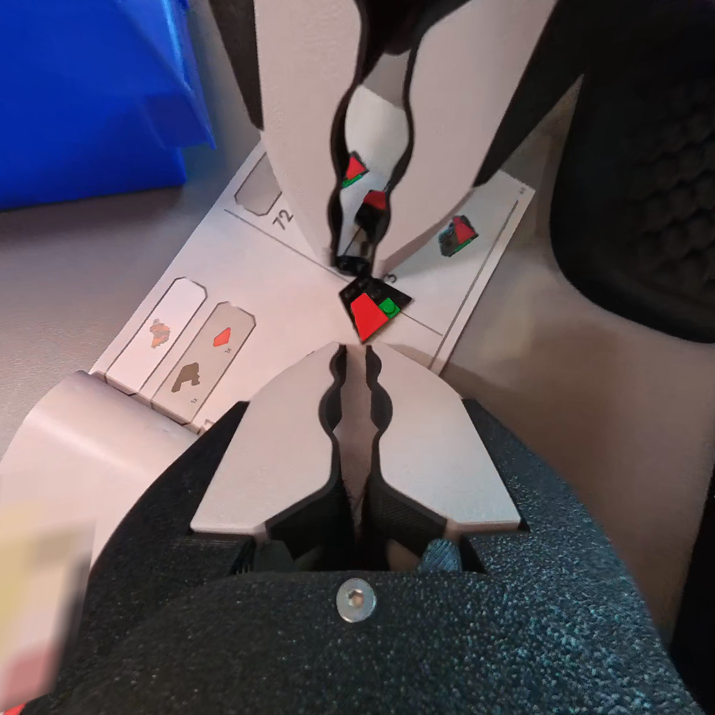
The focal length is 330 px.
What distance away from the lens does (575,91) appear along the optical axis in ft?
0.614

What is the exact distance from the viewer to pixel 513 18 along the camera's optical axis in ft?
0.249

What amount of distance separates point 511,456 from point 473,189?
3.19 inches

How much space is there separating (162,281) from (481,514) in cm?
15.1

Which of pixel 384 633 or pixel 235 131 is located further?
pixel 235 131

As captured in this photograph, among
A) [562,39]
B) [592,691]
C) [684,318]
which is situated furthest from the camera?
[684,318]

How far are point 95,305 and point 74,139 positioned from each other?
6.0cm

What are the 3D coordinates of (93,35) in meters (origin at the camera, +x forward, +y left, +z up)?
(0.085, 0.066, 0.080)

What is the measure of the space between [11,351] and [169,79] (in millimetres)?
121

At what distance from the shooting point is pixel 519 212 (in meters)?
0.171

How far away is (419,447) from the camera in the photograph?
7.9cm

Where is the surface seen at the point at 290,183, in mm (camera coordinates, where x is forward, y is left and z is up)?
(113, 23, 58)

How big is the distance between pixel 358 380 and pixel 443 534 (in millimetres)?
90

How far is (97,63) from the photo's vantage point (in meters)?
0.092

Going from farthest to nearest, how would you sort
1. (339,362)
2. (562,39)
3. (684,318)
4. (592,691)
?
(684,318)
(339,362)
(562,39)
(592,691)

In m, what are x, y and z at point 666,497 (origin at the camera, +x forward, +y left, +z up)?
(0.155, -0.146, -0.066)

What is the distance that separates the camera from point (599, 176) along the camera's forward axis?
15.9cm

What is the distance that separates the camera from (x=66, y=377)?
0.127 metres

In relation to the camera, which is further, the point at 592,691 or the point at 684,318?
the point at 684,318

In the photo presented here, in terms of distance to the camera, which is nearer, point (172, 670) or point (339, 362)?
point (172, 670)

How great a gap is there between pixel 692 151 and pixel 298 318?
207mm

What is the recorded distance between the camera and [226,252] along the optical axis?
0.496ft

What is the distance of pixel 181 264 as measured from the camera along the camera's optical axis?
148 millimetres
